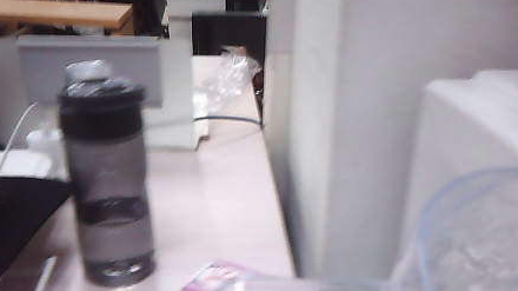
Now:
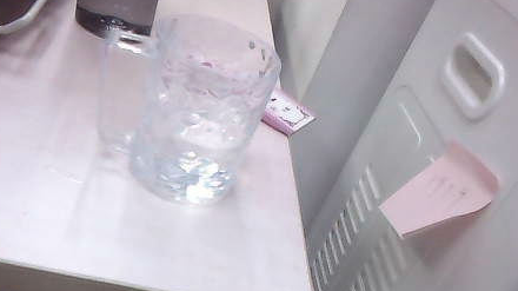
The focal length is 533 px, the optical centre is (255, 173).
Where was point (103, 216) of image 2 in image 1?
out of view
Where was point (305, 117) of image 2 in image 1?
out of view
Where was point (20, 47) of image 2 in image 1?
out of view
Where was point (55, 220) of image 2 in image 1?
out of view
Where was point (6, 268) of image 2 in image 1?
out of view
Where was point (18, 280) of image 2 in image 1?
out of view
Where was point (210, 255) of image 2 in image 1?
out of view
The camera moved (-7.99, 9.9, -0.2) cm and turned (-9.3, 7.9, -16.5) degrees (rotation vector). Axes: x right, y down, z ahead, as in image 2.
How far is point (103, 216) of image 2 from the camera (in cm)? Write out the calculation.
In image 1: out of view, so can't triangulate
Depth by eye ≈ 31.5 cm
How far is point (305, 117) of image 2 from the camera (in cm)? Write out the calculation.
In image 1: out of view, so can't triangulate
Depth by eye ≈ 48.7 cm
